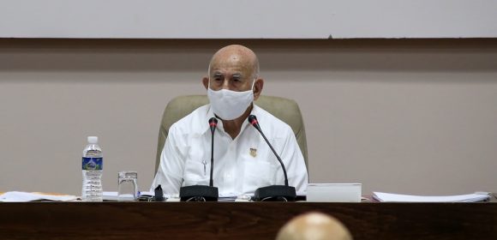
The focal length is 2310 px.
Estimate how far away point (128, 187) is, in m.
7.90
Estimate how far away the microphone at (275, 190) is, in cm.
768.1
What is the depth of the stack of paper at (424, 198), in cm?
774.1
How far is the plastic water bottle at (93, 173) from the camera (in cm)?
796.4
